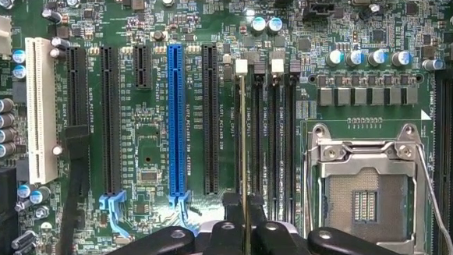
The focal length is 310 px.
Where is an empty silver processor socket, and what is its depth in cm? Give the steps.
Location: (363, 198)
Endpoints: (314, 189), (426, 189)
Span in pixels = 426 - 314 = 112 px
Actual span ~ 7.0 cm
Depth = focal length * actual span / span in pixels = 310 * 7.0 / 112 = 19.4 cm
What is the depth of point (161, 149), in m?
0.192
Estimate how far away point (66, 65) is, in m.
0.181
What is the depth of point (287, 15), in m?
0.189
